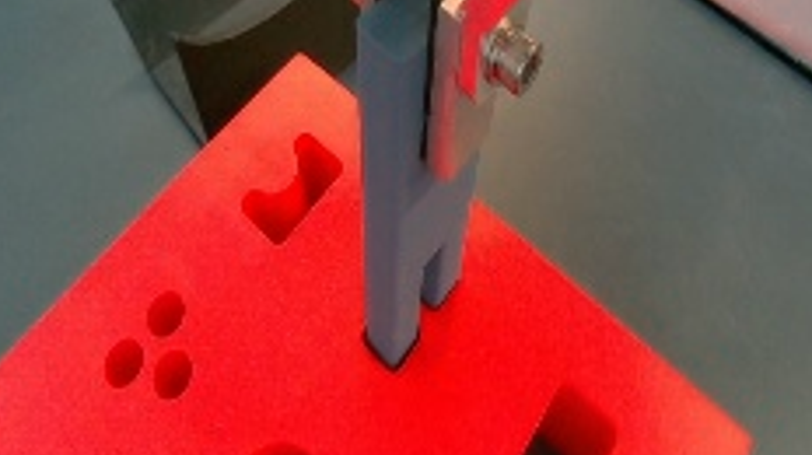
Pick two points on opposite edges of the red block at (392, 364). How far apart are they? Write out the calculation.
True size ≈ 25.0 cm
Edge pixels: (1, 364), (663, 364)
Apparent size = 663 - 1 = 662 px
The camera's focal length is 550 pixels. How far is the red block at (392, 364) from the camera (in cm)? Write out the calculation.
Depth = focal length * true size / apparent size = 550 * 25.0 / 662 = 20.8 cm
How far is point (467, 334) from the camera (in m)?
0.210
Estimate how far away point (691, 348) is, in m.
0.260
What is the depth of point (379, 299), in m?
0.178
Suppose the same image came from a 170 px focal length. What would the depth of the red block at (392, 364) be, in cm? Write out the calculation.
Depth = focal length * true size / apparent size = 170 * 25.0 / 662 = 6.4 cm
